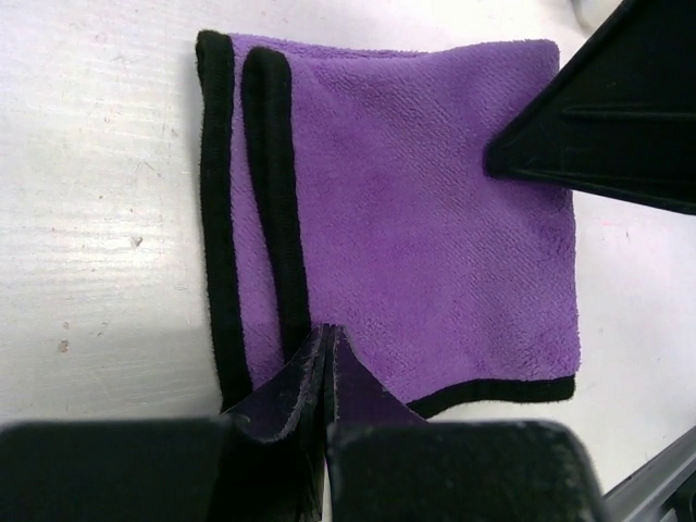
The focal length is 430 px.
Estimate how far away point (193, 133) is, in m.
0.148
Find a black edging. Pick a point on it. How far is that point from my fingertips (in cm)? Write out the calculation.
Where the fingertips would meet: at (331, 334), depth ≈ 14.8 cm
Black edging: at (266, 89), depth ≈ 15.1 cm
Ahead = object depth − fingertip depth = 15.1 − 14.8 = 0.3 cm
Right of the fingertips ≈ -2.3 cm
Down from the fingertips ≈ -8.7 cm
Distance = √(ahead² + right² + down²) = √(0.3² + (-2.3)² + (-8.7)²) = 9.0 cm
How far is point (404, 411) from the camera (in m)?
0.080
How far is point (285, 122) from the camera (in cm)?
15.3
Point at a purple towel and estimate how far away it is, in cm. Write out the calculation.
Position in the image: (371, 225)
Edges: (204, 226), (573, 217)
Span in the image = √((573 − 204)² + (226 − 217)²) = 369 px
True span ≈ 14.0 cm
Depth = focal length × true span / span in the image = 430 × 14.0 / 369 = 16.3 cm
